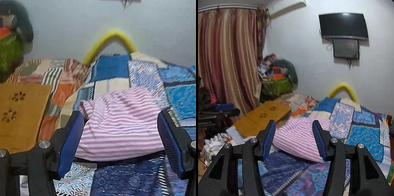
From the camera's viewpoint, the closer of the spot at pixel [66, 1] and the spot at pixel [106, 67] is the spot at pixel [106, 67].
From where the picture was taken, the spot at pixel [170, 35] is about 1.4 m away.
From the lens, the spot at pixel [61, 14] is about 1.4 m away.
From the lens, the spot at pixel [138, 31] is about 1.4 m away.
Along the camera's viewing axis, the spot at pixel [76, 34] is 1.5 m out.
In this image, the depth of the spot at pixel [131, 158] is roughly 0.4 m.
